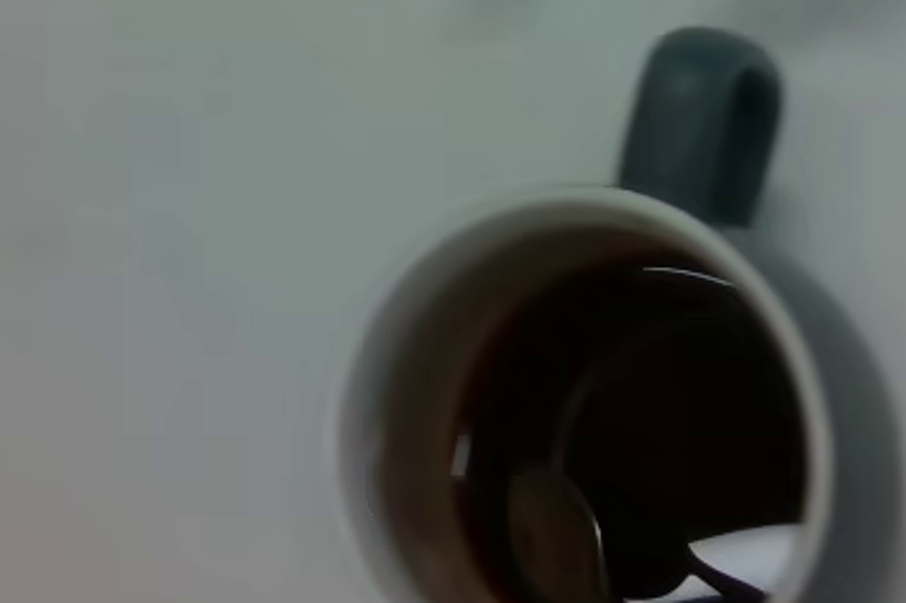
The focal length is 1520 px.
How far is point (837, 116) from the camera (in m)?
0.271
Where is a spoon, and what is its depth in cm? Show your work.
Pixel: (554, 531)
Opposite edges: (540, 594), (604, 566)
Span in the image = √((604 − 540)² + (594 − 566)²) = 70 px
Actual span ≈ 1.2 cm
Distance = focal length × actual span / span in the image = 1520 × 1.2 / 70 = 26.1 cm
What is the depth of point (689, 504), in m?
0.260
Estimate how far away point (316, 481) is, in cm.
31.1
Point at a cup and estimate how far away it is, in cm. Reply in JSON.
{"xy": [704, 118], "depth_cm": 23.0}
